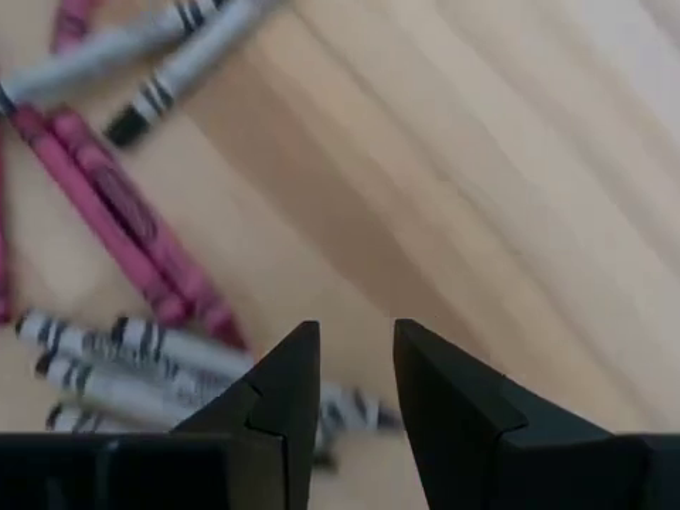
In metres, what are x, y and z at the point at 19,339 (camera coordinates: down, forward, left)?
(0.025, 0.133, 0.096)

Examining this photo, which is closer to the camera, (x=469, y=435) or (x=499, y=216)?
(x=469, y=435)

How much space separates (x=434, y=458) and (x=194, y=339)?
0.078 metres

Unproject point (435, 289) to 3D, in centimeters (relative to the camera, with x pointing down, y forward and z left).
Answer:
(1.1, 14.4, -2.9)

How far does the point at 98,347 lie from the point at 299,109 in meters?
0.093

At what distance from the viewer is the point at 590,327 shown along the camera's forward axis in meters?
0.147

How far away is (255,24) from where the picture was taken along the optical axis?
0.146 metres

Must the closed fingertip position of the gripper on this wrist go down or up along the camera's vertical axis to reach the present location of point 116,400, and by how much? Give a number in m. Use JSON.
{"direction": "down", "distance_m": 0.022}

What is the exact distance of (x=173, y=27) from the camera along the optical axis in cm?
13.7

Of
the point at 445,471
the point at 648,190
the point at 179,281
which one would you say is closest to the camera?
the point at 445,471

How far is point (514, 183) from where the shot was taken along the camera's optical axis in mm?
149

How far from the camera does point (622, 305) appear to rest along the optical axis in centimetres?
14.9

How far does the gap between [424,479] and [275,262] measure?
2.99 inches

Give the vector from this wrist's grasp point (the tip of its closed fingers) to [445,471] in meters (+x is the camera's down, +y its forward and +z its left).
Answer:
(0.017, -0.033, -0.012)

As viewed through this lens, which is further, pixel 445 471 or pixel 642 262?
pixel 642 262

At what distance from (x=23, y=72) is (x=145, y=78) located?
3.3cm

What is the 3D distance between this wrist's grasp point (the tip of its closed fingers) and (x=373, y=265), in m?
0.038

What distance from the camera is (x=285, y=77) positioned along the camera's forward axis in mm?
146

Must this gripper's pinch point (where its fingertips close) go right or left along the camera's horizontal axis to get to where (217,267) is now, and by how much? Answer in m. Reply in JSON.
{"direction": "left", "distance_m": 0.043}

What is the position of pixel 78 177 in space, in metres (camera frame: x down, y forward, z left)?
(-0.023, 0.132, 0.077)

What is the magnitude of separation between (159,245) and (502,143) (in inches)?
4.37

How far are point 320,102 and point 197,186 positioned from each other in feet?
0.154

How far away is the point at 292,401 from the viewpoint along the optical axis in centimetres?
6.7

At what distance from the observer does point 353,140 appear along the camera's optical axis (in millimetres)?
146

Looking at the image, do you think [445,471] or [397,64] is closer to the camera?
[445,471]

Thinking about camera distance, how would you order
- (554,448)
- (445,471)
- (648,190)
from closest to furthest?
(554,448)
(445,471)
(648,190)

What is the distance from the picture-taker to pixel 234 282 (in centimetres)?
13.9
